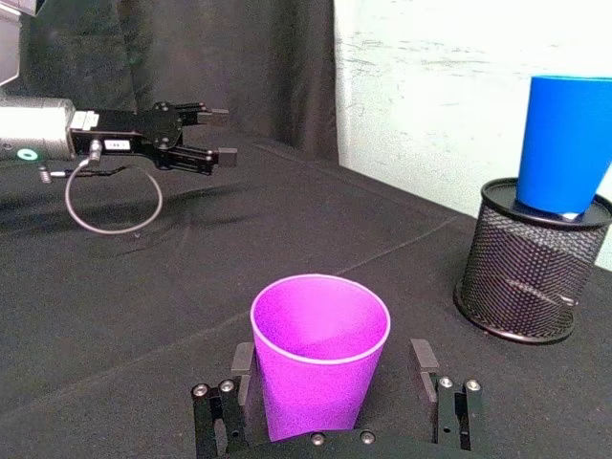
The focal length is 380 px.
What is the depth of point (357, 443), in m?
0.105
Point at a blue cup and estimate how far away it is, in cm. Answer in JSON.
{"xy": [566, 158], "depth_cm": 22.7}
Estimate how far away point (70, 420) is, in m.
0.213
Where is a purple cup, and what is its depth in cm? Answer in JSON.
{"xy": [321, 327], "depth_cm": 21.6}
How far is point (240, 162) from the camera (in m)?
0.666
